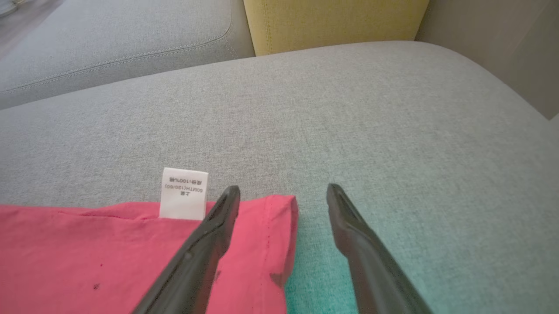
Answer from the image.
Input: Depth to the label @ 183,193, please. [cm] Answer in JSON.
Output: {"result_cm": 12.6}
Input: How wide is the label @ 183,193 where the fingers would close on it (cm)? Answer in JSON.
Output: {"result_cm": 2.6}
